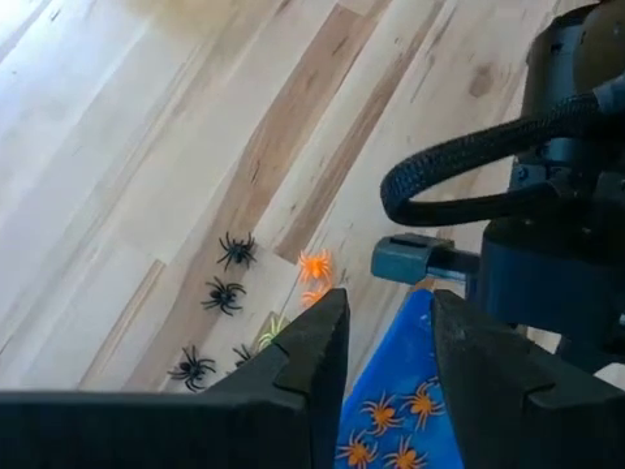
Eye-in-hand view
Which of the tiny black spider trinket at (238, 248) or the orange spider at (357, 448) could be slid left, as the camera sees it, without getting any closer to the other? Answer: The tiny black spider trinket.
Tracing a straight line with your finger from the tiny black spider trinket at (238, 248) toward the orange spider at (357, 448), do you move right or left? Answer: Right.
